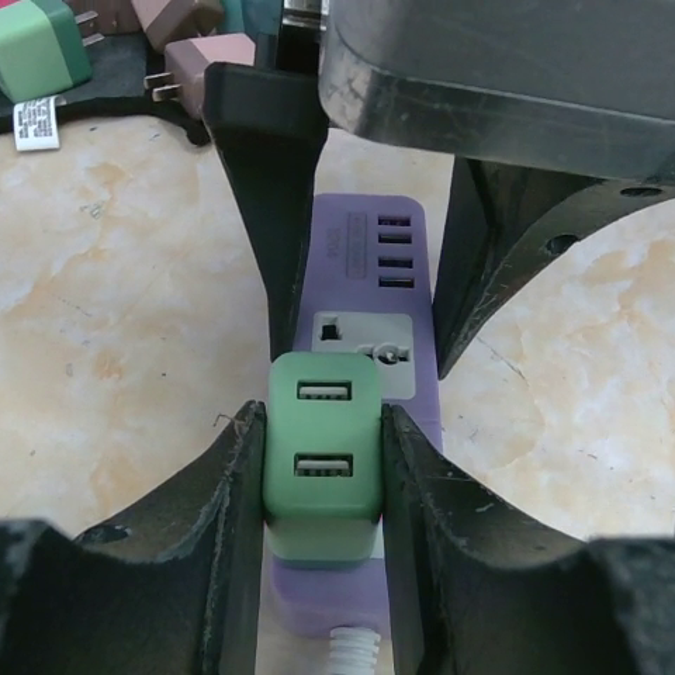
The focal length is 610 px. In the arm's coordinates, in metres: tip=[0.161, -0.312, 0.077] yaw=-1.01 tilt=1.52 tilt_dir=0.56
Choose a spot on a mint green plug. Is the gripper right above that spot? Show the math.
Mint green plug: at (321, 488)
Where the gripper would land: (325, 416)
Offset right in the picture ≈ 0.000 m
Offset up in the picture ≈ -0.025 m
Picture right, in the arm's axes = (cos(yaw), sin(yaw)) = (cos(-1.01), sin(-1.01)) = (0.532, -0.847)
Picture up, in the arm's axes = (-sin(yaw), cos(yaw)) = (0.847, 0.532)
Move = offset right · picture right + offset up · picture up = 0.000 · (0.532, -0.847) + (-0.025) · (0.847, 0.532) = (-0.021, -0.013) m
New position = tip + move = (0.161, -0.312) + (-0.021, -0.013) = (0.140, -0.325) m
Length of the move = √((-0.021)² + (-0.013)²) = 0.025 m
Lined up (within 0.02 m)? 0.025 ≥ 0.02, so no
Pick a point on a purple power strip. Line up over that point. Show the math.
Purple power strip: at (366, 259)
Where the gripper would land: (325, 416)
Offset right in the picture ≈ 0.014 m
Offset up in the picture ≈ 0.075 m
Picture right, in the arm's axes = (cos(yaw), sin(yaw)) = (cos(-1.01), sin(-1.01)) = (0.532, -0.847)
Picture up, in the arm's axes = (-sin(yaw), cos(yaw)) = (0.847, 0.532)
Move = offset right · picture right + offset up · picture up = 0.014 · (0.532, -0.847) + 0.075 · (0.847, 0.532) = (0.071, 0.028) m
New position = tip + move = (0.161, -0.312) + (0.071, 0.028) = (0.232, -0.284) m
Length of the move = √(0.071² + 0.028²) = 0.076 m
Lined up to begin with (within 0.02 m)? 0.076 ≥ 0.02, so no
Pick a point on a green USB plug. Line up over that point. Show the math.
Green USB plug: at (31, 35)
Where the gripper would land: (325, 416)
Offset right in the picture ≈ -0.147 m
Offset up in the picture ≈ 0.225 m
Picture right, in the arm's axes = (cos(yaw), sin(yaw)) = (cos(-1.01), sin(-1.01)) = (0.532, -0.847)
Picture up, in the arm's axes = (-sin(yaw), cos(yaw)) = (0.847, 0.532)
Move = offset right · picture right + offset up · picture up = -0.147 · (0.532, -0.847) + 0.225 · (0.847, 0.532) = (0.112, 0.244) m
New position = tip + move = (0.161, -0.312) + (0.112, 0.244) = (0.273, -0.068) m
Length of the move = √(0.112² + 0.244²) = 0.268 m
Lined up to begin with (within 0.02 m)? 0.268 ≥ 0.02, so no
